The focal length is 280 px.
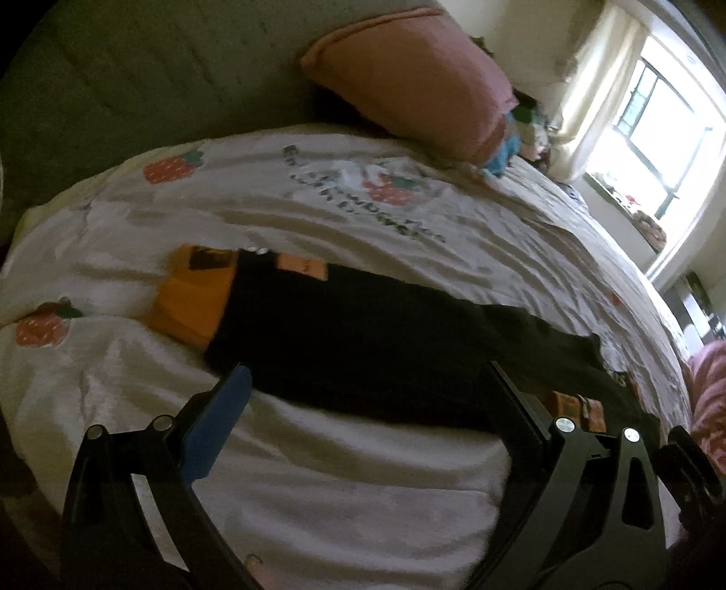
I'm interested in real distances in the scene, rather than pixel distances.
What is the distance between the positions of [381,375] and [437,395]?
4.5cm

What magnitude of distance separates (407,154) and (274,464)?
523 millimetres

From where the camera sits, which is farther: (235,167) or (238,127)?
(238,127)

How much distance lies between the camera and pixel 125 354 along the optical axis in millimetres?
123

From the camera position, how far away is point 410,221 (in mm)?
349

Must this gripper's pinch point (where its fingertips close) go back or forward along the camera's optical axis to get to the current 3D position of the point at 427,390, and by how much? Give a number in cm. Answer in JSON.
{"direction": "forward", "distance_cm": 5.7}

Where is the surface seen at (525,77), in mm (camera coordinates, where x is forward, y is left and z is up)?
(1669, -1490, 1943)

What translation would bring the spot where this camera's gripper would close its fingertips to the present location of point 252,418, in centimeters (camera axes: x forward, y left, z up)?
(0.6, 6.2, -3.7)

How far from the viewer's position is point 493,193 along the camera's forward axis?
0.507m

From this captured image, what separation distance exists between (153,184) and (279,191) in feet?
0.489

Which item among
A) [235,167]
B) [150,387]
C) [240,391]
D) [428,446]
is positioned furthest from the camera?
[235,167]

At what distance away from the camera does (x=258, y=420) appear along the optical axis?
5.41 inches

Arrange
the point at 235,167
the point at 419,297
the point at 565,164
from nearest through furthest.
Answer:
the point at 419,297 → the point at 235,167 → the point at 565,164

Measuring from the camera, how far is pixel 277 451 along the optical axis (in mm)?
129

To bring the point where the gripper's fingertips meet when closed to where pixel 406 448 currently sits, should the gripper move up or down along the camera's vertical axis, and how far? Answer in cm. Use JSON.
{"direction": "down", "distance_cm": 6.4}

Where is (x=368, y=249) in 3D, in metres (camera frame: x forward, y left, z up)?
(0.282, -0.006, 0.041)

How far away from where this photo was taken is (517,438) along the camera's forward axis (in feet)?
0.235

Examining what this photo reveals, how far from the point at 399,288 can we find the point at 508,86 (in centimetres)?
89.6

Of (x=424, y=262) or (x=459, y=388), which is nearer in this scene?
(x=459, y=388)

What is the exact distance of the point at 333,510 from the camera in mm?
114

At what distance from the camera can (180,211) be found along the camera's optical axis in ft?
0.743

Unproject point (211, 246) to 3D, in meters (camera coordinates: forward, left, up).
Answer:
(0.211, 0.128, 0.037)

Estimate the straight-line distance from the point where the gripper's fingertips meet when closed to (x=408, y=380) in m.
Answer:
0.072

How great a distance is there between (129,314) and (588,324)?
594 millimetres

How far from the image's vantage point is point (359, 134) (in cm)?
49.6

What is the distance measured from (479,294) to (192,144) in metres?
0.454

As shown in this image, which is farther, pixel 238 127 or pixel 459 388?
pixel 238 127
